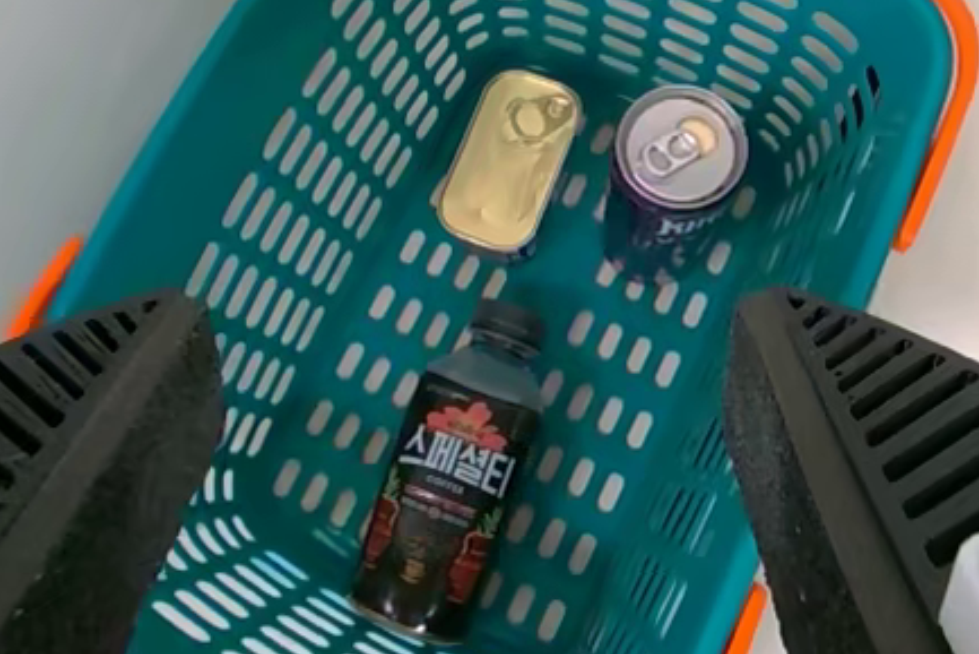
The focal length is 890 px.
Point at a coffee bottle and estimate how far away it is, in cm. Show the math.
Location: (451, 485)
Edges: (398, 629), (513, 307)
Size in pixels = √((513 − 398)² + (629 − 307)²) = 342 px
Physical size ≈ 16.0 cm
Depth = focal length × physical size ÷ size in pixels = 890 × 16.0 ÷ 342 = 41.6 cm
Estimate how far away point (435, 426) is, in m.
0.42
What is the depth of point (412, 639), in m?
0.43
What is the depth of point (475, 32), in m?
0.51
